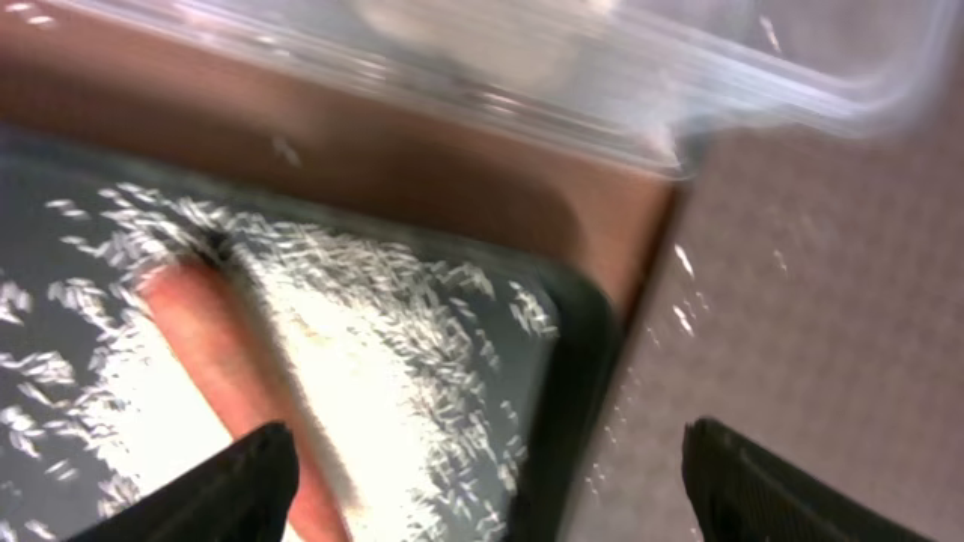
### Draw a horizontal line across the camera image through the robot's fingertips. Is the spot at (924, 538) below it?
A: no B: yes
B

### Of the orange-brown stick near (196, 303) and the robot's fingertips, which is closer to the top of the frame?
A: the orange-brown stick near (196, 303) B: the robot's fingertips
A

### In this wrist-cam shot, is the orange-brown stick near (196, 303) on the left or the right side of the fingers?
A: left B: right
A

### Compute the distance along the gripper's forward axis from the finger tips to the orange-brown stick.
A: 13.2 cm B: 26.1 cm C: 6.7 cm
C

